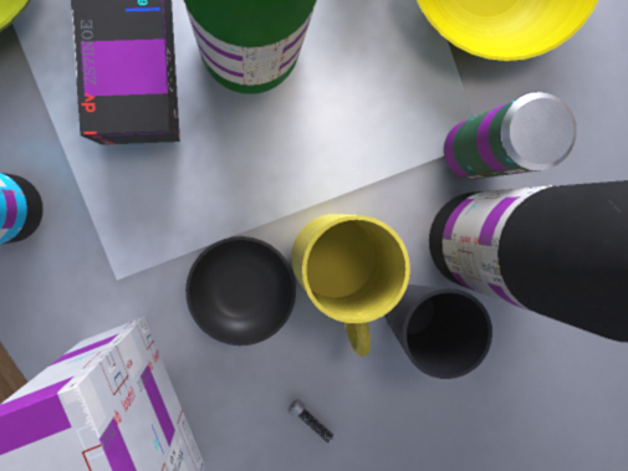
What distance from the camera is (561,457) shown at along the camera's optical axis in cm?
58.5

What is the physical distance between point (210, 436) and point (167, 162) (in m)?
0.250

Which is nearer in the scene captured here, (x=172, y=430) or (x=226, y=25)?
(x=226, y=25)

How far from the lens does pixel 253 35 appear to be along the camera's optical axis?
1.172ft

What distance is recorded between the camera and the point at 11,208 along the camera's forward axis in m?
0.454

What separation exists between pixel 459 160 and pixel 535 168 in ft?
0.318

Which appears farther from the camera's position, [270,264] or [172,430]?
[270,264]

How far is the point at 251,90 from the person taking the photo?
52.0 centimetres

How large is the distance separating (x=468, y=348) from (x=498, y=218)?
117mm

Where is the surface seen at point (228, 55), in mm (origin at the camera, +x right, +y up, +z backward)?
(-58, 121, -412)

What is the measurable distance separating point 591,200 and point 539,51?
228 mm

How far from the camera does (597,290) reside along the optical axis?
1.035 ft

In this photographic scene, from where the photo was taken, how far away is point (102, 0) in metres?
0.455

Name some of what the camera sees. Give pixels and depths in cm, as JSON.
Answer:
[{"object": "can", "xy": [512, 138], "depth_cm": 42.6}, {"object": "bowl", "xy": [240, 291], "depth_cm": 54.3}, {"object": "box", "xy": [98, 450], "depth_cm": 32.8}, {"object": "cup", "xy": [442, 329], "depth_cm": 53.6}]

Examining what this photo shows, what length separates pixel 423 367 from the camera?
0.460 metres

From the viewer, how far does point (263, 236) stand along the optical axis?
21.53 inches

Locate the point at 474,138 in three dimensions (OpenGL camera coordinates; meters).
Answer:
(0.123, 0.074, -0.479)
